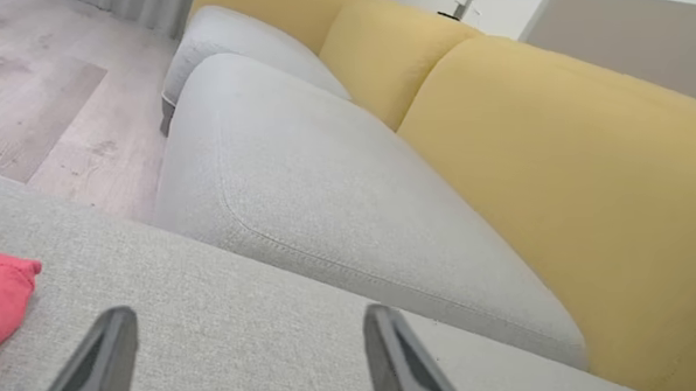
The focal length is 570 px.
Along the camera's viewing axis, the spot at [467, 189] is 130 centimeters out.
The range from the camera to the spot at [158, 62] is 271 centimeters.
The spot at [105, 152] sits 147 centimeters from the camera.
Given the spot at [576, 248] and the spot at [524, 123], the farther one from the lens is the spot at [524, 123].
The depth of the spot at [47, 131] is 141 centimeters.
